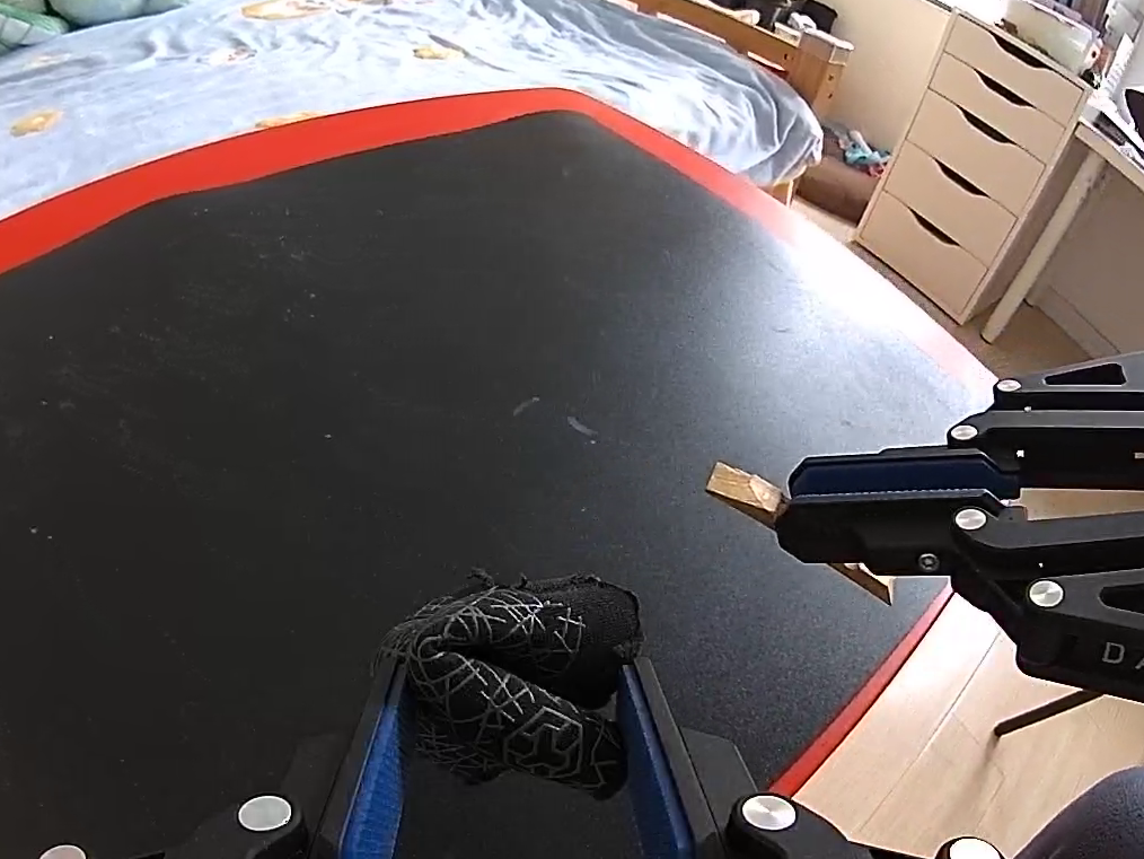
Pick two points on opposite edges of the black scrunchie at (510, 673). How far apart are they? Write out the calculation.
Real size ≈ 3.4 cm
Edge pixels: (496, 776), (518, 586)
Size in pixels = √((518 − 496)² + (776 − 586)²) = 191 px
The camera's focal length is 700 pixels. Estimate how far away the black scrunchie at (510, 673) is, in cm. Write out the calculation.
Depth = focal length × real size ÷ size in pixels = 700 × 3.4 ÷ 191 = 12.5 cm
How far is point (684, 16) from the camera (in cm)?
92.7
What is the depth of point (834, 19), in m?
1.588
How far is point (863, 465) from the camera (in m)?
0.163
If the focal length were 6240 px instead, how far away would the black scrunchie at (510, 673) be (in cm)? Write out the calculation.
Depth = focal length × real size ÷ size in pixels = 6240 × 3.4 ÷ 191 = 111.1 cm
